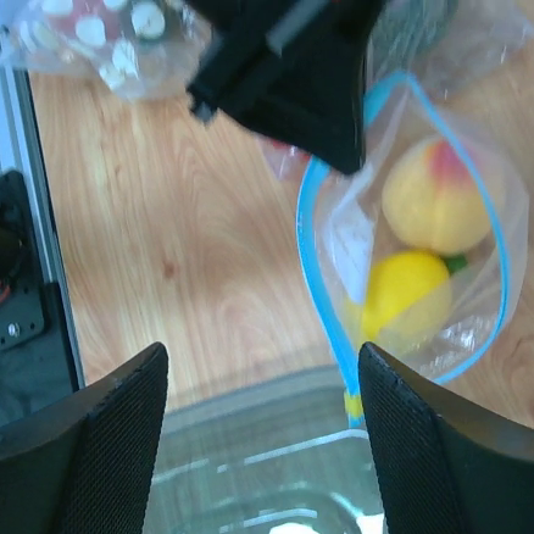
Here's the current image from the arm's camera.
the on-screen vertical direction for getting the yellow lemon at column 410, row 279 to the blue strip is up
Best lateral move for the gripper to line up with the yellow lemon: right.
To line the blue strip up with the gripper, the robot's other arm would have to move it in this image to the left.
